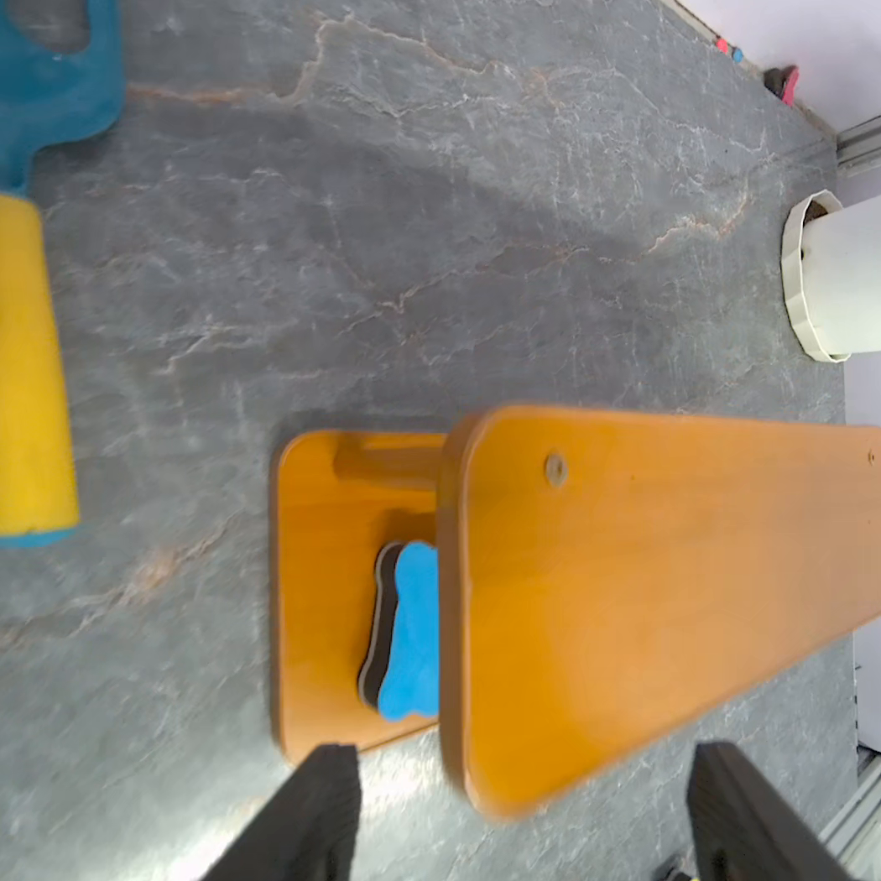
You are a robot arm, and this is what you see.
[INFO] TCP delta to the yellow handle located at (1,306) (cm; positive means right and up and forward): -15.7, +4.8, +11.0
